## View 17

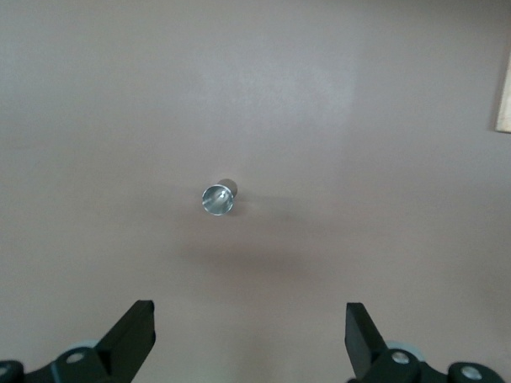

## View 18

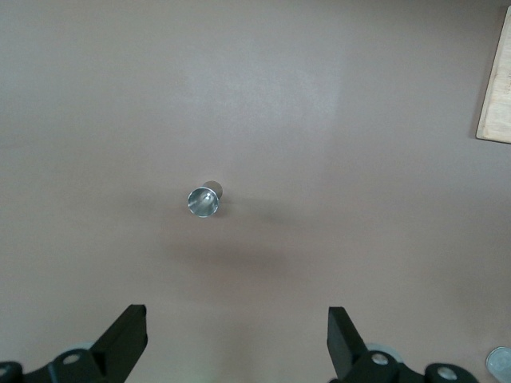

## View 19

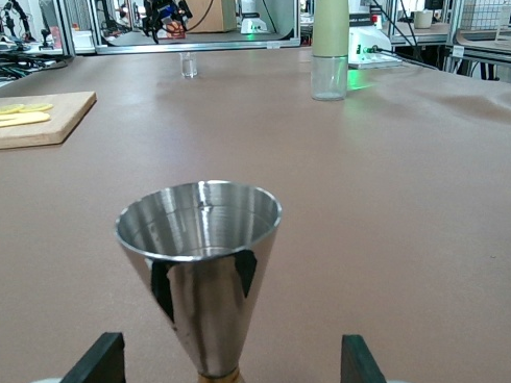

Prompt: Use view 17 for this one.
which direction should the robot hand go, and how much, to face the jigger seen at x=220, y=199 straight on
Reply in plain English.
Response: Aligning the claw with the jigger seen at x=220, y=199 in the gripper's frame takes 7.2 cm to the left and 0.7 cm up.

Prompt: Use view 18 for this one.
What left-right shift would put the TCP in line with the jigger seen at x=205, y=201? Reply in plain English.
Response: The TCP must translate sideways to align with the jigger seen at x=205, y=201, by 7.4 cm to the left.

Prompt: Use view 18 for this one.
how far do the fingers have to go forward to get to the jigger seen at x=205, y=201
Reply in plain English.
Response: The along-axis distance from the fingertips to the jigger seen at x=205, y=201 works out to 33.2 cm.

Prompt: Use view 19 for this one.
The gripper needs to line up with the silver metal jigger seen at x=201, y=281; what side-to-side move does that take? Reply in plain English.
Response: The lateral offset of the silver metal jigger seen at x=201, y=281 from the gripper fingertips is 0.4 cm to the left.

